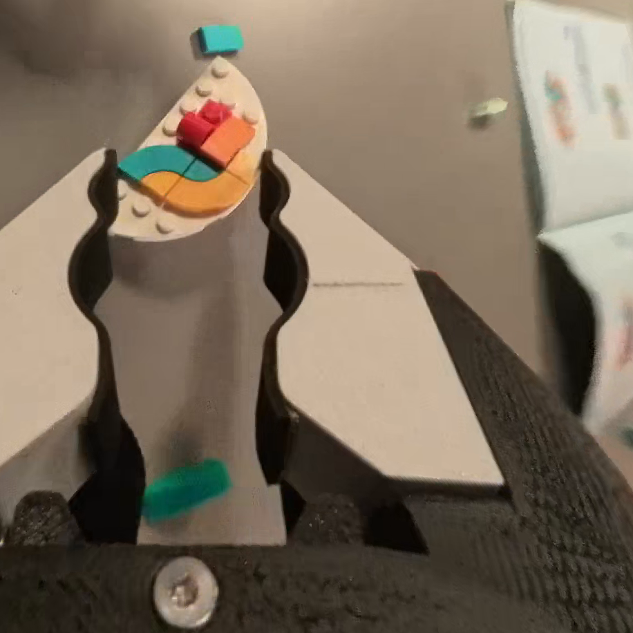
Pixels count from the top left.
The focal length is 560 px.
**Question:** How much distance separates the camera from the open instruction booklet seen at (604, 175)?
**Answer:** 371 millimetres

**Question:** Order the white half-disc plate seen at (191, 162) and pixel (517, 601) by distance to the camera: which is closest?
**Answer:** pixel (517, 601)

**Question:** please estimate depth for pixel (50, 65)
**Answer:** 126 millimetres

